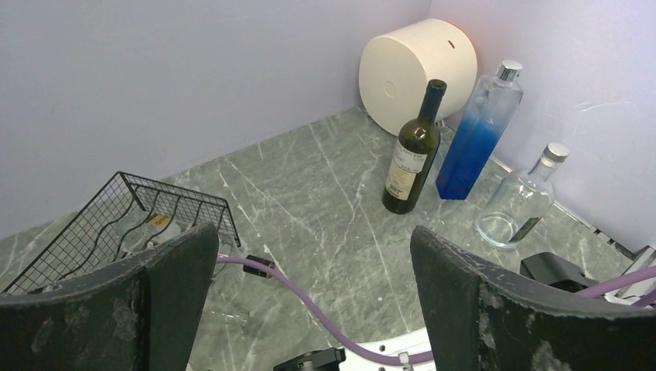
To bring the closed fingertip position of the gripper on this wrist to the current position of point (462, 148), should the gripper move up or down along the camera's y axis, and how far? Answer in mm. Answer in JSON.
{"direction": "up", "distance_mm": 95}

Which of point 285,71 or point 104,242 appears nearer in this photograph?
point 104,242

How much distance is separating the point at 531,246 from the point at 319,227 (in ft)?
1.431

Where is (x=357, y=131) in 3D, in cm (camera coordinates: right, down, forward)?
(8.2, -14.9, 89.0)

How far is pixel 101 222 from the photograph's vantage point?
659 millimetres

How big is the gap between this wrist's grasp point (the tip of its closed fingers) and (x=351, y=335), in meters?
0.454

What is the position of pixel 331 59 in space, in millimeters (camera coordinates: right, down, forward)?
(11, -313, 810)

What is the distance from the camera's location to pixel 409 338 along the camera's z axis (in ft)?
0.946

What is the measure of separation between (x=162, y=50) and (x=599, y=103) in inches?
33.05

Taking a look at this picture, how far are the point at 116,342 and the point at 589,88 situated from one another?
85.1cm

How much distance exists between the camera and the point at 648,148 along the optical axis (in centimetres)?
62.2

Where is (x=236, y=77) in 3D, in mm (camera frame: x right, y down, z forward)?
(-191, -231, 699)

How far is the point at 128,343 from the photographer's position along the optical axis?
0.255ft

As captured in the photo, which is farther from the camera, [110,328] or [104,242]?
[104,242]

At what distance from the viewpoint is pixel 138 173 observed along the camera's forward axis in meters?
0.707

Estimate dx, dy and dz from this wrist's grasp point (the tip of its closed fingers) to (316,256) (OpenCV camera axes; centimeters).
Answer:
(-1.3, 11.4, 48.5)

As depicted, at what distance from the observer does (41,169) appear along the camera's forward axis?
1.953ft

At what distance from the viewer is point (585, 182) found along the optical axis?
2.419 feet

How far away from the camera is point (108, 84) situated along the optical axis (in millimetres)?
572

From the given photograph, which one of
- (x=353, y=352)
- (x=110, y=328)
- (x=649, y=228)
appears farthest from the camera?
(x=649, y=228)

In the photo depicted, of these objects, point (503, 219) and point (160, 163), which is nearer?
point (503, 219)

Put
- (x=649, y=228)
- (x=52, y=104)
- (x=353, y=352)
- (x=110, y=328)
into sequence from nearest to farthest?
(x=110, y=328)
(x=353, y=352)
(x=52, y=104)
(x=649, y=228)

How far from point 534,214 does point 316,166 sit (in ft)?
1.491

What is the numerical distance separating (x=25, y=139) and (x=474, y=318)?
2.377 ft

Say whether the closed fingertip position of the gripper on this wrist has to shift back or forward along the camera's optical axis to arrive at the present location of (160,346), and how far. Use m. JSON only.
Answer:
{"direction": "back", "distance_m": 0.056}

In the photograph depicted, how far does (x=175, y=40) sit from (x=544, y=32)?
730 mm

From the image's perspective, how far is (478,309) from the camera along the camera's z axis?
0.087 meters
